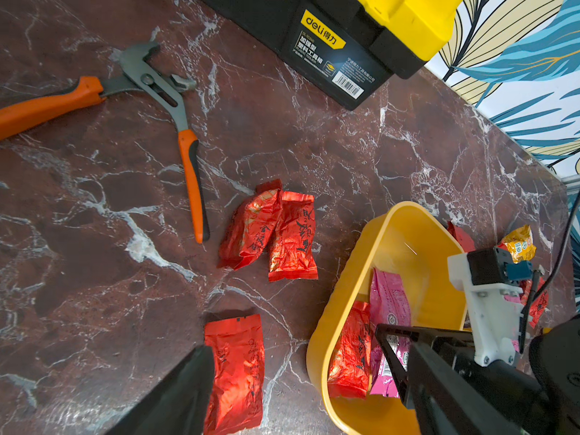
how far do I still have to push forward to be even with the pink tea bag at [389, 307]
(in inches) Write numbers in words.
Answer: Six inches.
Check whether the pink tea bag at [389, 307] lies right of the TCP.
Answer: Yes.
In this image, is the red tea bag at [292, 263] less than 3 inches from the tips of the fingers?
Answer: No.
